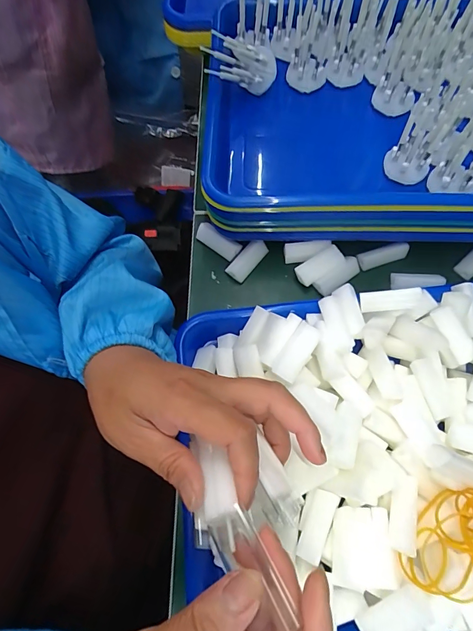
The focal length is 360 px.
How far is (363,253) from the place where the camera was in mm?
347

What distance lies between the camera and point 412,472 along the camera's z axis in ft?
0.82

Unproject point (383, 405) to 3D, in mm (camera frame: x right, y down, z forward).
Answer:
(114, 69, 279)

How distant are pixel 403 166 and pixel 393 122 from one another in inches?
3.10

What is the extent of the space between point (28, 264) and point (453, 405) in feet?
1.12

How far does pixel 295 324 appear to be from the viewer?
0.921 ft

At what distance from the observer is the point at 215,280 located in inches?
14.24

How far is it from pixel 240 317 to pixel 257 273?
6.4 centimetres

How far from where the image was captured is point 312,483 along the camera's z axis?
258 mm

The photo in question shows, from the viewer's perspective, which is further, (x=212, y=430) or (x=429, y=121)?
(x=429, y=121)

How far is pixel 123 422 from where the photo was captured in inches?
7.88

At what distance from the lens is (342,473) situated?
9.80 inches

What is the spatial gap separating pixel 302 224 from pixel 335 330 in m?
0.10

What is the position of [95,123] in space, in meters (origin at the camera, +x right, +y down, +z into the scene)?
(-0.251, -0.343, 0.646)

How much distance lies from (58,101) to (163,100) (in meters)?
0.35

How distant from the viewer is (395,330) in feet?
0.99

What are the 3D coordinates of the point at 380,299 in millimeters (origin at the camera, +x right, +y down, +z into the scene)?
(116, -13, 290)

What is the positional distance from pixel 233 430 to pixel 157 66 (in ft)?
2.82

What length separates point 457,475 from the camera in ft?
0.75

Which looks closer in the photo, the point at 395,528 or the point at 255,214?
the point at 395,528

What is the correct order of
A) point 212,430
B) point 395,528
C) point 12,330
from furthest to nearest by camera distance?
point 395,528
point 12,330
point 212,430

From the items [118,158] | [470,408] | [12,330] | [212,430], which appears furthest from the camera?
[118,158]

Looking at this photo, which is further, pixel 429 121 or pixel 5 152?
pixel 429 121
